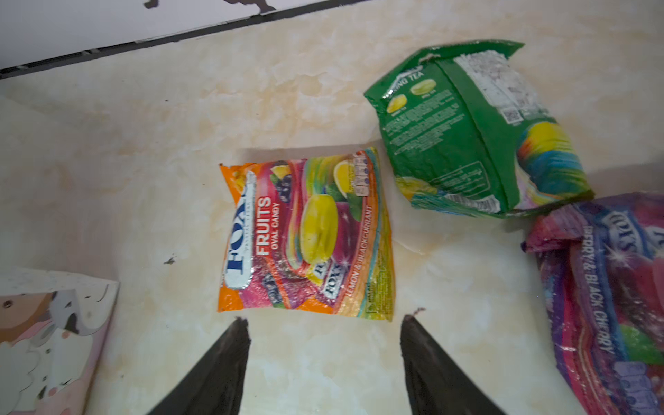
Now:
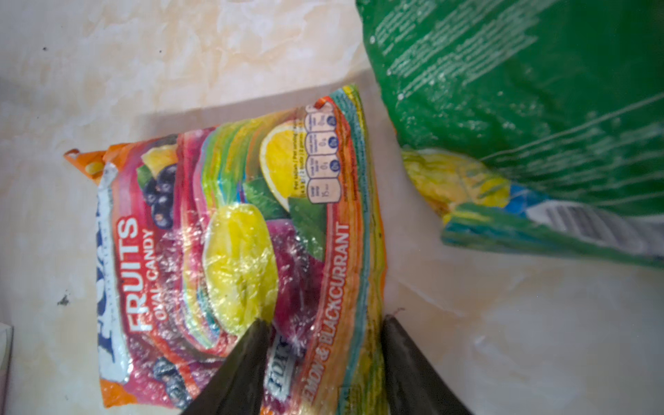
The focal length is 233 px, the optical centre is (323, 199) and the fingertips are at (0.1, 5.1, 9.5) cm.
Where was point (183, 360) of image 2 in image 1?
[279, 276]
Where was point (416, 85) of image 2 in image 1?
[402, 149]
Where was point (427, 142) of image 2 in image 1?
[406, 173]
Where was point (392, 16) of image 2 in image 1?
[393, 122]
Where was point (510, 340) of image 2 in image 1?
[443, 264]
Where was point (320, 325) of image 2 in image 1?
[358, 251]
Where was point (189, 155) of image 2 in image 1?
[297, 171]
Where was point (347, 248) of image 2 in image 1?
[370, 217]
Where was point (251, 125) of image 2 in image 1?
[327, 159]
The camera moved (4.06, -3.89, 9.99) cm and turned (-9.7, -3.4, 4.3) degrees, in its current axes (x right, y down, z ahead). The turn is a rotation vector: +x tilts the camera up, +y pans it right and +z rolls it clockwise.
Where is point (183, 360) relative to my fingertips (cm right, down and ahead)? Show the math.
Match in image 1: (279, 276)
Lens distortion: small
Without the rotation = (279, 276) rotated by (9.7, 3.4, -4.3) degrees = (299, 236)
Disparity in y = 236 − 360 = -124 px
Pixels from centre = 236 − 199 = 37 px
Depth = (focal length × move down − pixels from centre × move ahead) ÷ disparity = (233 × (-3.89) − 37 × 9.99) ÷ (-124) = (-906.37 − 369.63) ÷ (-124) = -1276 ÷ (-124) = 10.3 cm
Right of the camera ≈ -6.2 cm
Down from the camera ≈ 6.7 cm
From the fingertips = (right, down, depth) − fingertips = (-6.2, 6.7, 10.3) − (0.1, 5.1, 9.5) = (-6.3, 1.6, 0.8) cm
Is that point where the fingertips would close? no
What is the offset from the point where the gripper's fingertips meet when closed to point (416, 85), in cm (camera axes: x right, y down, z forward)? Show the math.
Match in image 1: (402, 149)
Lens distortion: small, but non-square pixels can throw off triangulation
Depth ≈ 8.1 cm
Right of the camera ≈ 3.2 cm
Down from the camera ≈ -3.7 cm
From the fingertips = (right, down, depth) − fingertips = (3.2, -3.7, 8.1) − (0.1, 5.1, 9.5) = (3.1, -8.8, -1.4) cm
Is that point where the fingertips would close? no
